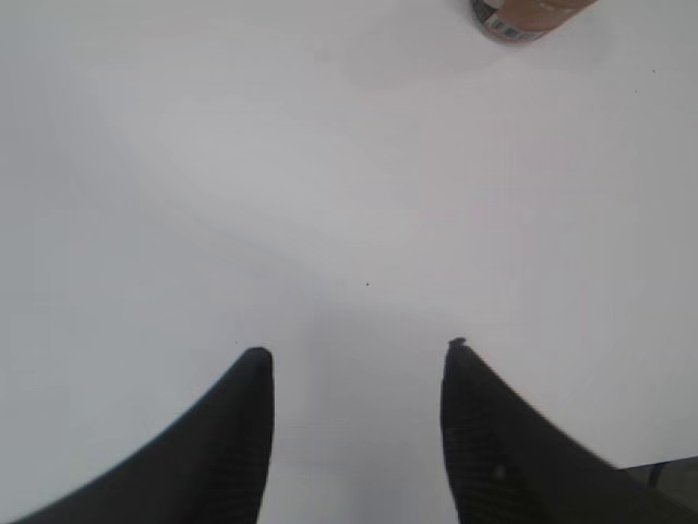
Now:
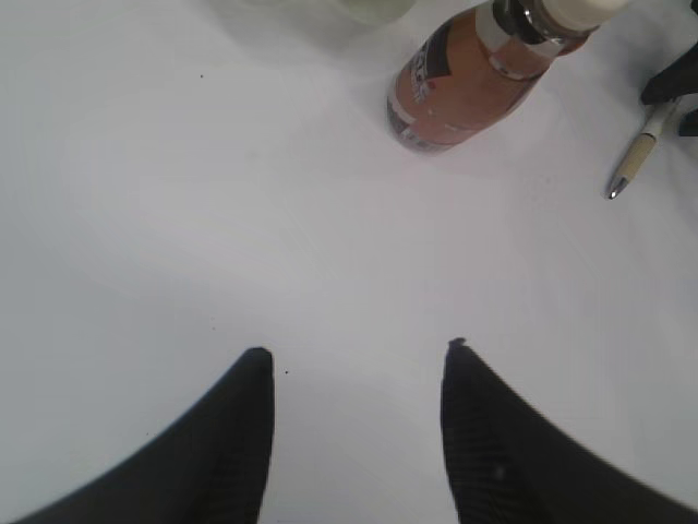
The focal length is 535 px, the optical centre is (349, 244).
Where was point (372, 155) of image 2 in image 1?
[453, 50]
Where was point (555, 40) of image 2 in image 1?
out of view
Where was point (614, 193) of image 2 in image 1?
out of view
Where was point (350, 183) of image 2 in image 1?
[429, 83]
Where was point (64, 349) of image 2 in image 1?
[153, 259]
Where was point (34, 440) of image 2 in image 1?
[132, 344]
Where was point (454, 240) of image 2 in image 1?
[544, 142]
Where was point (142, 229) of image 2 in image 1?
[217, 140]
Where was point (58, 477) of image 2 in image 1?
[156, 378]
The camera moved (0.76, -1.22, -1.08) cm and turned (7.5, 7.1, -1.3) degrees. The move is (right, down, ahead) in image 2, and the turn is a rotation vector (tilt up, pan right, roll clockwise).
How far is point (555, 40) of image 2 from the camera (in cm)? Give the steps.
Same point in image 1: out of view, so can't triangulate
Depth ~ 20.7 cm
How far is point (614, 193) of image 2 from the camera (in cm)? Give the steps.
Same point in image 1: out of view, so can't triangulate
Depth ~ 36.8 cm
